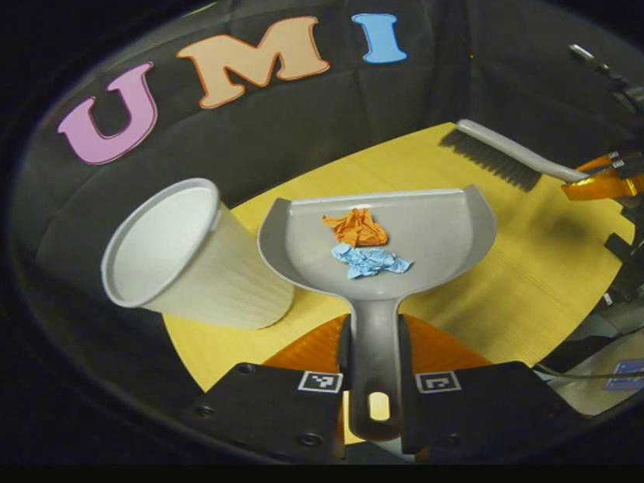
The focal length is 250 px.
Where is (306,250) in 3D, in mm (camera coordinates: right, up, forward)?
(-14, -9, 218)

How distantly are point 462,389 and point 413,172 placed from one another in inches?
14.94

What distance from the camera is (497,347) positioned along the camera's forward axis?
0.175 meters

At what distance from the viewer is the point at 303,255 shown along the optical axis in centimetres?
21.4

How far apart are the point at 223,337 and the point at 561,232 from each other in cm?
47.2

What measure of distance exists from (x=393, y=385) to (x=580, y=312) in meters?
0.243

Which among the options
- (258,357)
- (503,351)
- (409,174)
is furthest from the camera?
(409,174)

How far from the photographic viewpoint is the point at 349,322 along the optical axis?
0.130 m

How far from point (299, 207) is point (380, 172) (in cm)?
21.1

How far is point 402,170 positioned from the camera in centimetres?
38.3

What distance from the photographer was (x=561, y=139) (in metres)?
0.309

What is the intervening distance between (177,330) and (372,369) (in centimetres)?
33.7

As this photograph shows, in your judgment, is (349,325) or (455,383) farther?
(349,325)

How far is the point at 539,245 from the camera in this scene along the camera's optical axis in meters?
0.218

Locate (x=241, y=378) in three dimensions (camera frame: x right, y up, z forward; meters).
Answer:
(-0.033, -0.056, 0.076)

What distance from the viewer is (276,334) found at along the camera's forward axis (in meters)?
0.269

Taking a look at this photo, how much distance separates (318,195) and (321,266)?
228mm

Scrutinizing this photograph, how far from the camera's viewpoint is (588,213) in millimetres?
204

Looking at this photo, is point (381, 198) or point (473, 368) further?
point (381, 198)

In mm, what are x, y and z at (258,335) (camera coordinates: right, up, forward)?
(-81, -126, 275)

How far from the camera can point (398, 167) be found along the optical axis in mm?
391

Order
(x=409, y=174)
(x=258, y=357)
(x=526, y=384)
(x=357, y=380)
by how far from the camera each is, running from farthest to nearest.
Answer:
(x=409, y=174) → (x=258, y=357) → (x=357, y=380) → (x=526, y=384)

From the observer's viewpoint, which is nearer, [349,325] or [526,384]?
[526,384]
